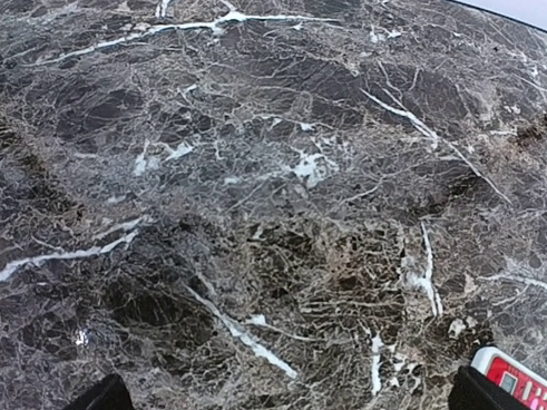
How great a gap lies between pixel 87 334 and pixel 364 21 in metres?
0.36

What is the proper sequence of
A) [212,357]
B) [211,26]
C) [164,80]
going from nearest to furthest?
[212,357], [164,80], [211,26]

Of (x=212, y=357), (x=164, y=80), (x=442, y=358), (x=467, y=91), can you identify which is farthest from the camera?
(x=467, y=91)

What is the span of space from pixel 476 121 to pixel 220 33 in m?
0.25

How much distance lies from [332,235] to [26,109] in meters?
0.25

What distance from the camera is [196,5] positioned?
315mm

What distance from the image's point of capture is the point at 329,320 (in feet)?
0.77

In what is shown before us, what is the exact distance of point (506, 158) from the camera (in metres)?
0.32

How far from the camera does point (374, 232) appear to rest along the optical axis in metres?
0.26

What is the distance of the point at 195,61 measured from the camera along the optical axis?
0.29m

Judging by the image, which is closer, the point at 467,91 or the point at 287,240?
the point at 287,240

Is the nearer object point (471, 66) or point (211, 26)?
point (211, 26)

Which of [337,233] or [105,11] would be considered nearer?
[337,233]

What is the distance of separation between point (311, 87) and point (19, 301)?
267 mm

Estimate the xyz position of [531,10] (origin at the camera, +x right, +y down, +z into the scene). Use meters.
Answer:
(0.407, -0.305, 0.452)

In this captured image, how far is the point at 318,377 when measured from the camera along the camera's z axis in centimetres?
21.8

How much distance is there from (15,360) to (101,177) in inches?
5.26

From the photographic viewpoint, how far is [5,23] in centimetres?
27.3

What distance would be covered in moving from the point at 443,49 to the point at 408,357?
1.026 feet

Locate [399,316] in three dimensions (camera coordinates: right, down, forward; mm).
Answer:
(85, 76, 242)

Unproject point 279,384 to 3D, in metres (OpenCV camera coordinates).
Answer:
(0.003, 0.108, 0.213)

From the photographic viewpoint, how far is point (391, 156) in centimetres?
29.0

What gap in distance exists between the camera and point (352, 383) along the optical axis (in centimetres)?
22.0
